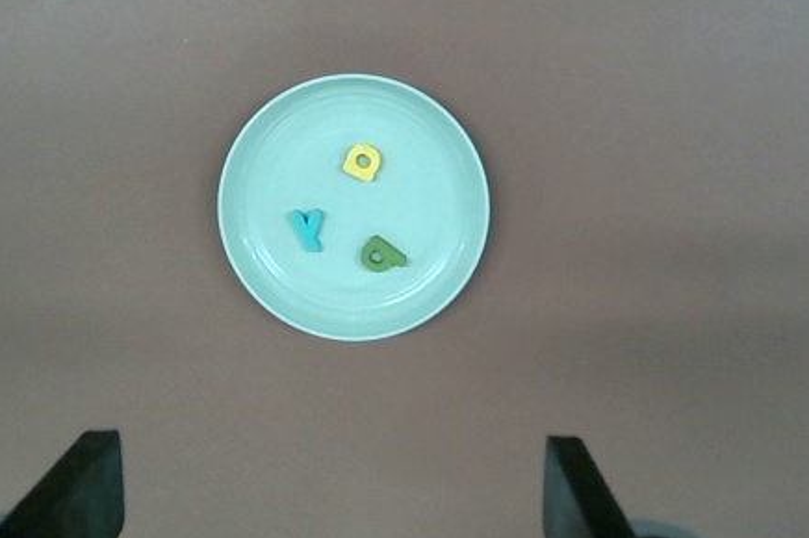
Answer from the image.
Question: Along the approach axis only, how far from the fingertips to the green plate located at x=253, y=141? Roughly is fine.
Answer: 37 centimeters

Question: What left/right and up/down correction puts the green plate located at x=253, y=141 dead ahead of the jaws? Roughly is fine.
Answer: 8 centimeters left, 5 centimeters up

